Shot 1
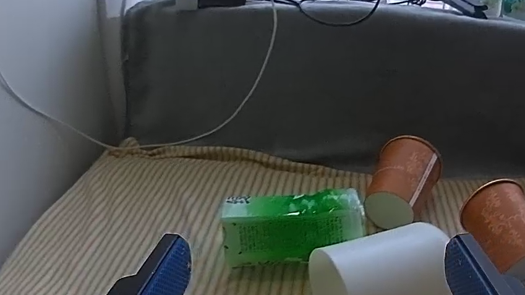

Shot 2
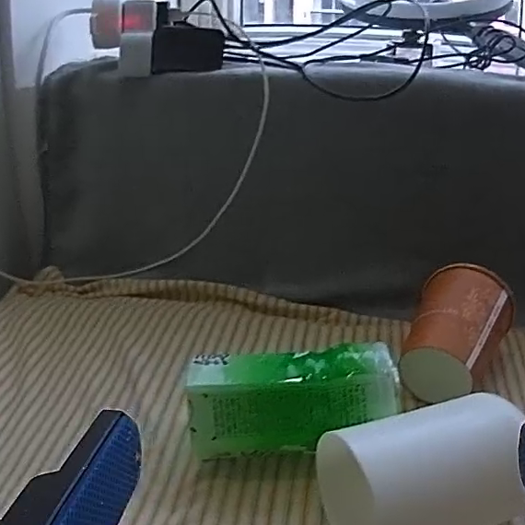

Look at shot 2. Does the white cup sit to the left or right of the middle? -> Right
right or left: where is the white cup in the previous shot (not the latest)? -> Right
